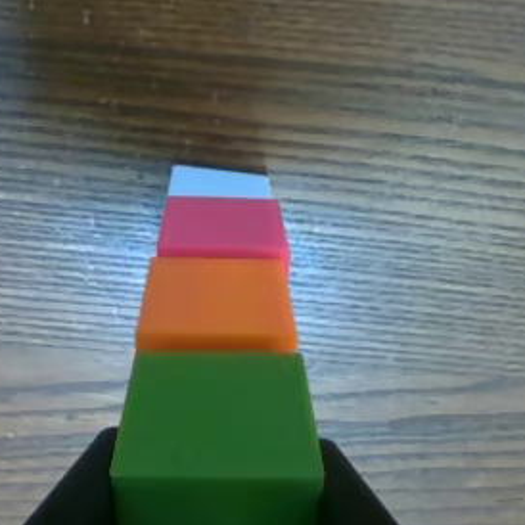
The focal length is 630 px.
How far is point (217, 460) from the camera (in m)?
0.076
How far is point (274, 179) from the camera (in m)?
0.171
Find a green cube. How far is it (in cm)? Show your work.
Position in the image: (219, 462)
Endpoints: (112, 480), (322, 480)
Size in the image = 322 - 112 = 210 px
True size ≈ 2.5 cm
Distance = focal length * true size / size in the image = 630 * 2.5 / 210 = 7.5 cm
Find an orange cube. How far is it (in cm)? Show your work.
Position in the image: (219, 305)
Endpoints: (145, 303), (290, 305)
Size in the image = sqrt((290 - 145)^2 + (305 - 303)^2) = 145 px
True size ≈ 2.4 cm
Distance = focal length * true size / size in the image = 630 * 2.4 / 145 = 10.4 cm
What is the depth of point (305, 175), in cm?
17.0
